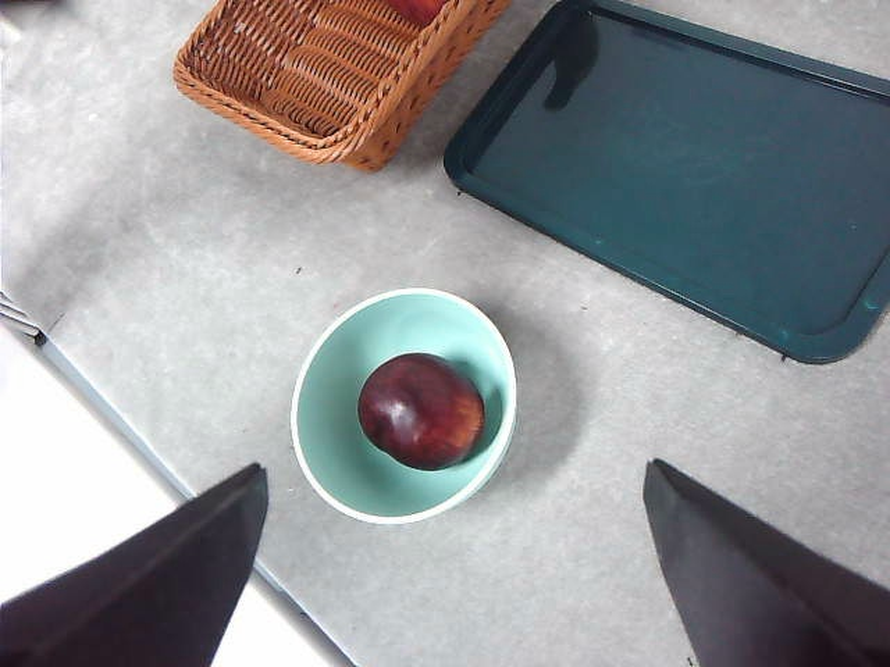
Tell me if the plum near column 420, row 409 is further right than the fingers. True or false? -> False.
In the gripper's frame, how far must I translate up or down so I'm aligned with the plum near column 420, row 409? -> The TCP, moving up or down in the gripper's frame to center on the plum near column 420, row 409, needs to go 0.073 m down.
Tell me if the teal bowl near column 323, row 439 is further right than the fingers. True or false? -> False.
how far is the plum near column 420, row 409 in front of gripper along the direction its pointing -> 0.165 m ahead.
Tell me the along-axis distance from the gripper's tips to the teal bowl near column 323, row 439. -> 0.189 m ahead.
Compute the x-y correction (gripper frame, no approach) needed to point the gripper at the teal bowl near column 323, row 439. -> Move 0.072 m to the left and 0.104 m down.
